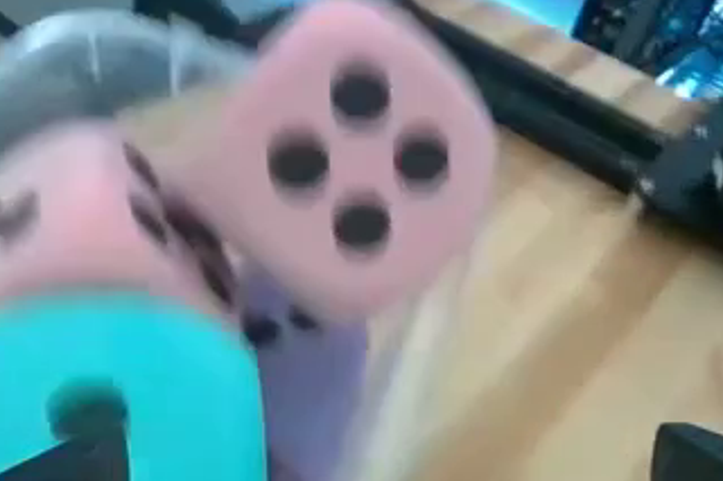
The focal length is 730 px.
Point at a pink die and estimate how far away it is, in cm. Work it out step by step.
Location: (337, 165)
Opposite edges: (254, 71), (456, 251)
Apparent span = √((456 − 254)² + (251 − 71)²) = 271 px
Actual span ≈ 7.9 cm
Depth = focal length × actual span / apparent span = 730 × 7.9 / 271 = 21.3 cm
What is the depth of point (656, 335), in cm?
45.2
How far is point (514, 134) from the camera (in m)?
0.58
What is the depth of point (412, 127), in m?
0.21
